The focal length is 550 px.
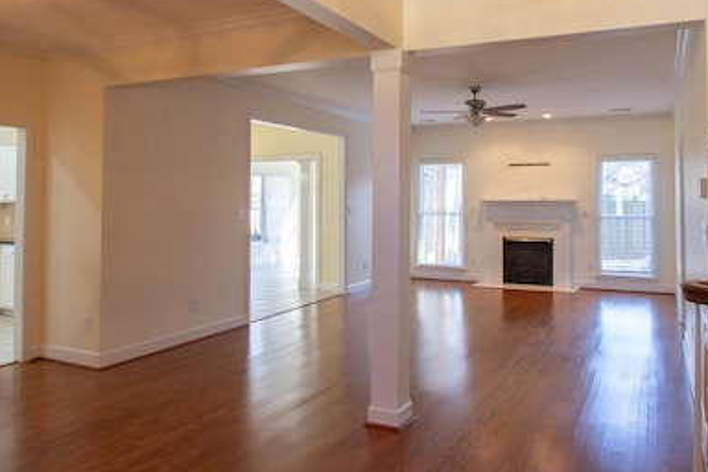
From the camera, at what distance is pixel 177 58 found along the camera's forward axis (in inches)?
172

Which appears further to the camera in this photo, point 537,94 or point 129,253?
point 537,94

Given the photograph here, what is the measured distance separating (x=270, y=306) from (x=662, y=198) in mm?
5807

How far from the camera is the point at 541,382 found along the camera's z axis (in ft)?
13.8

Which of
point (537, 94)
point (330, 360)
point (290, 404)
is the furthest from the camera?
point (537, 94)

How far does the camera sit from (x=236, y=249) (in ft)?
20.6

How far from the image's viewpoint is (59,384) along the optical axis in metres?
4.61

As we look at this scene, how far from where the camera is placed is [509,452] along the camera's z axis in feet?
10.3

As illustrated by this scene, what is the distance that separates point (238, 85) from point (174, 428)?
145 inches

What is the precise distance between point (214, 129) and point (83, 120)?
49.0 inches

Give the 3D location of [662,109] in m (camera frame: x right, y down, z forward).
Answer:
(4.35, -1.77, 7.27)

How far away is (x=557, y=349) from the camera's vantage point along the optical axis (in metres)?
5.08

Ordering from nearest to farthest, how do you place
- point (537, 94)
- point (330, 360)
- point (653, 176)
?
point (330, 360) < point (537, 94) < point (653, 176)

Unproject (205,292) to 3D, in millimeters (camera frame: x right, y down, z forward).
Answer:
(-1488, 554, 5927)

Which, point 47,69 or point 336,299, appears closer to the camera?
point 47,69

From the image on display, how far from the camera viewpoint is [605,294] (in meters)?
7.84

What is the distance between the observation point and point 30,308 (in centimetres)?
528

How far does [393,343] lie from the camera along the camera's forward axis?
348 centimetres

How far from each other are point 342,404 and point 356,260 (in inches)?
184

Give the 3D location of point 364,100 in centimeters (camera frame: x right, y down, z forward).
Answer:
(15, -175, 702)

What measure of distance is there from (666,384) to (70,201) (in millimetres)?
5101

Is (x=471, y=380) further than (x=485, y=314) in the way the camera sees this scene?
No

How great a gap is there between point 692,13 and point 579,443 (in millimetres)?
2416
